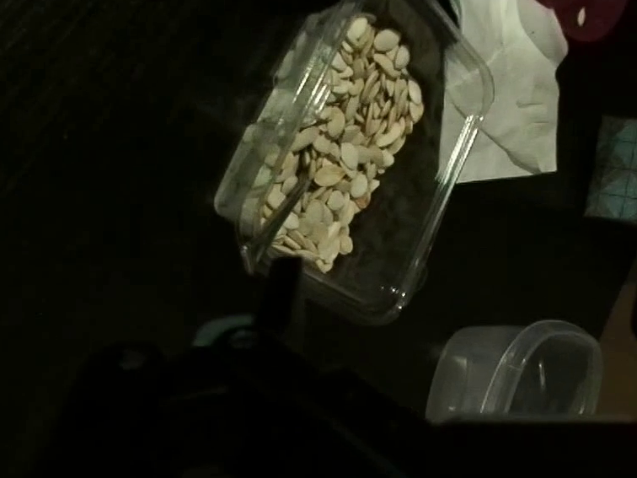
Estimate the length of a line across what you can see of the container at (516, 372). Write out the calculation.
True size ≈ 14.8 cm
Edges: (434, 374), (602, 366)
Size in the image = sqrt((602 - 434)^2 + (374 - 366)^2) = 168 px
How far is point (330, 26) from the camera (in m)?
0.340
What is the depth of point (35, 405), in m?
0.296
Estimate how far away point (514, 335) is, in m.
0.475
